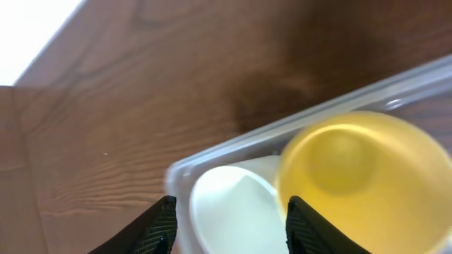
Prompt: How far forward, along the gripper's axis, is the yellow cup at (353,176) from the tips of the jaws?
(A) 73mm
(B) 38mm
Response: (A)

Prompt: Does the yellow cup at (353,176) sit on the left-hand side of the gripper in this picture?
(A) Yes
(B) No
Response: (B)

